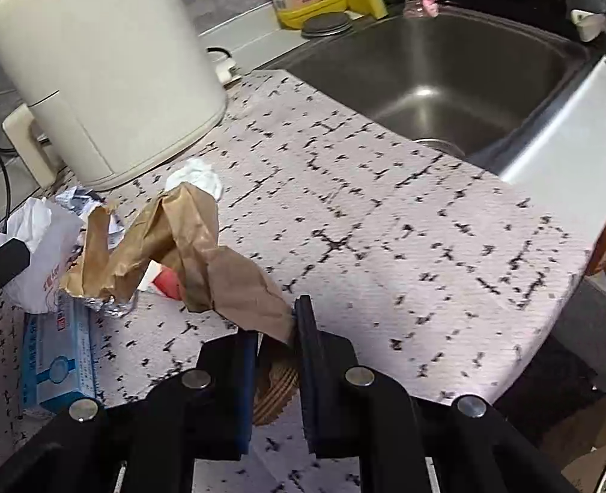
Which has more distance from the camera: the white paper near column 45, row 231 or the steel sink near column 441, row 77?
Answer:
The steel sink.
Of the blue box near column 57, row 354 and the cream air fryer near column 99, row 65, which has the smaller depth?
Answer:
The blue box.
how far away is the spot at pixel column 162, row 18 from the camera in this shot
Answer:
Approx. 28.0 cm.
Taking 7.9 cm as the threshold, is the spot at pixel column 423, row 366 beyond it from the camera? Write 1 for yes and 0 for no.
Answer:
1
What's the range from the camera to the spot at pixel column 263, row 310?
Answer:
Approx. 10.4 cm.
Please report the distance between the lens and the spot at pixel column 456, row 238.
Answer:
Approx. 22.5 cm.
